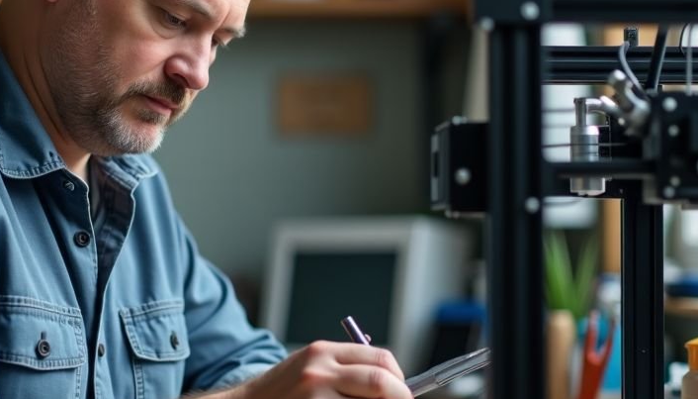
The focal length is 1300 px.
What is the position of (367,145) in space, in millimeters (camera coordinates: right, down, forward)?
(45, -136, 3238)

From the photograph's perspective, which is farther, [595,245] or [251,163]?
[251,163]

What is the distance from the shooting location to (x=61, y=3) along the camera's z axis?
55.6 inches

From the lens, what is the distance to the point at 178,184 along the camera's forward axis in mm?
3181

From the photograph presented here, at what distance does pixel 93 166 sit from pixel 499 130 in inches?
28.6

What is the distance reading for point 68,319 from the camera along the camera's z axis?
51.9 inches

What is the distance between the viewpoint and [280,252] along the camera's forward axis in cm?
288

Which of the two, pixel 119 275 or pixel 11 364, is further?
pixel 119 275

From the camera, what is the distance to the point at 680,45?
1.31 metres

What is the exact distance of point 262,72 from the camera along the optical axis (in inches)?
126

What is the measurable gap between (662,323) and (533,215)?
13.3 inches

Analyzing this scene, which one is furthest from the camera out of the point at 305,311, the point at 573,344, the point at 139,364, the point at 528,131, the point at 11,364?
the point at 305,311

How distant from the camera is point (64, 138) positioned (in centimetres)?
145

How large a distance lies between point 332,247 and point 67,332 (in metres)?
1.57

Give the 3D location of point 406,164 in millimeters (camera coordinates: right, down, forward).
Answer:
(144, -86, 3236)

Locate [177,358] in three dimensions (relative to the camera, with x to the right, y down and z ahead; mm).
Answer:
(-203, 188, 1528)

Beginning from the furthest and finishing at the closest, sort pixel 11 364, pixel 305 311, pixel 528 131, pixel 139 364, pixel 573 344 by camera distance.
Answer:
pixel 305 311 → pixel 573 344 → pixel 139 364 → pixel 11 364 → pixel 528 131

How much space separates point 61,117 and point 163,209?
0.84 feet

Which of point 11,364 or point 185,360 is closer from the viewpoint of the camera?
point 11,364

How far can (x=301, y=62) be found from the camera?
3.22m

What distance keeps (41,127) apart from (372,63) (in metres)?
1.93

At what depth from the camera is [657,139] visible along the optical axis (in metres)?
0.98

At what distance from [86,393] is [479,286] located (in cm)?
159
